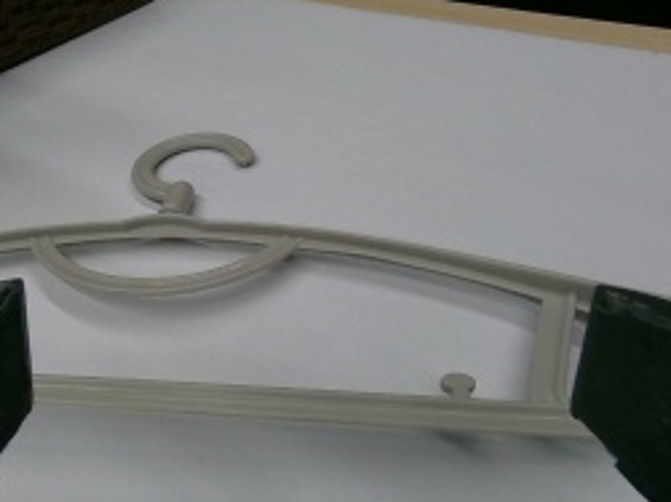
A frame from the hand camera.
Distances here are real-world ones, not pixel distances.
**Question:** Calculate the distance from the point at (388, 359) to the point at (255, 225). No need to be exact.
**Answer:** 0.08 m

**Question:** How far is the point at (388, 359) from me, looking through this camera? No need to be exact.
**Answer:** 0.21 m

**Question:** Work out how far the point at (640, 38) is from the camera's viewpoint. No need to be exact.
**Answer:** 0.43 m

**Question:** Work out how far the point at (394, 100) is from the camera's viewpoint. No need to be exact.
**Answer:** 0.35 m

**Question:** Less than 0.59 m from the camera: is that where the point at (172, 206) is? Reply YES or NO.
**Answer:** YES

